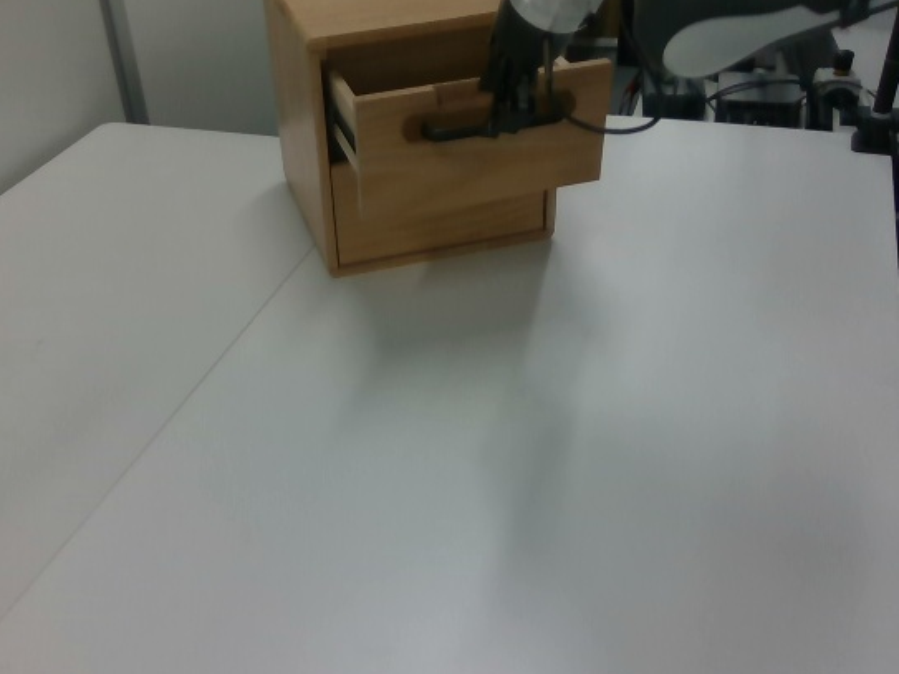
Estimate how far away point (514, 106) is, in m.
0.98
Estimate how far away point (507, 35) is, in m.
0.95
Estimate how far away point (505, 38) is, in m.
0.95
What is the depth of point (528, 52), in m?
0.95
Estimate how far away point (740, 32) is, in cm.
78.9
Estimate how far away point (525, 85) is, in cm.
98.5
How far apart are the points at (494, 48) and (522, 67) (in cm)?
7.7
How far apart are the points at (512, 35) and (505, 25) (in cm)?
1.2
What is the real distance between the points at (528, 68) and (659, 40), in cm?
18.2
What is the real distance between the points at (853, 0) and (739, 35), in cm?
8.6
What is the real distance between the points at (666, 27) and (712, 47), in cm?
4.0
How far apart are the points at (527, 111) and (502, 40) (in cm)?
7.2
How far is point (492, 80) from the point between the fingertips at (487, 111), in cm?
3.3
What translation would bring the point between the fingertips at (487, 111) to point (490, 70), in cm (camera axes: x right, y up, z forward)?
0.1, 3.9, -2.1
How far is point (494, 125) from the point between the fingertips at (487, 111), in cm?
7.5
